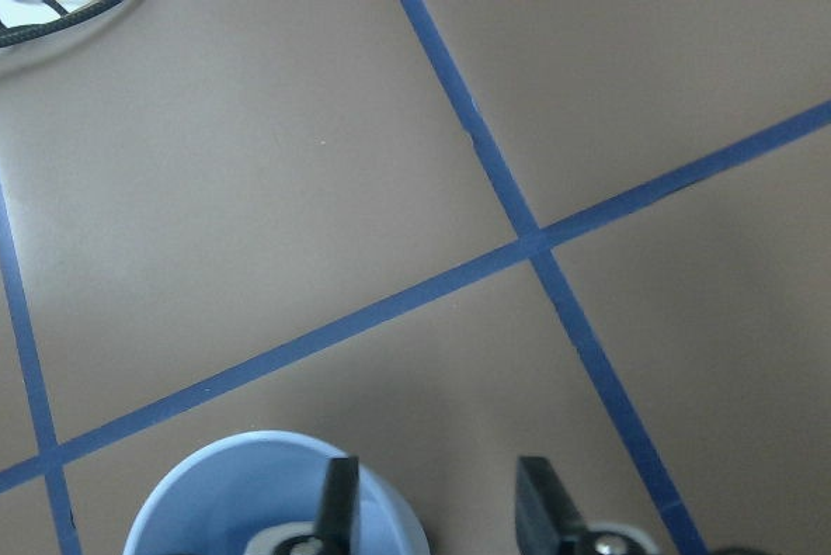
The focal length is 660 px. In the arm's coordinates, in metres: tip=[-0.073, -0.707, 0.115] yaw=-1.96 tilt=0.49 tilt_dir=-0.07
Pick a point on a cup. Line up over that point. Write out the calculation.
Cup: at (256, 481)
Going straight down, the gripper lands at: (474, 499)
Gap right in the picture ≈ -0.070 m
Gap up in the picture ≈ 0.007 m
Picture right, in the arm's axes = (cos(yaw), sin(yaw)) = (cos(-1.96), sin(-1.96)) = (-0.379, -0.925)
Picture up, in the arm's axes = (-sin(yaw), cos(yaw)) = (0.925, -0.379)
Move = gap right * picture right + gap up * picture up = -0.070 * (-0.379, -0.925) + 0.007 * (0.925, -0.379) = (0.033, 0.062) m
Goal = tip + move = (-0.073, -0.707) + (0.033, 0.062) = (-0.040, -0.645) m
Length of the move = sqrt(0.033^2 + 0.062^2) = 0.070 m
Already lined up (within 0.02 m)? 0.070 >= 0.02, so no
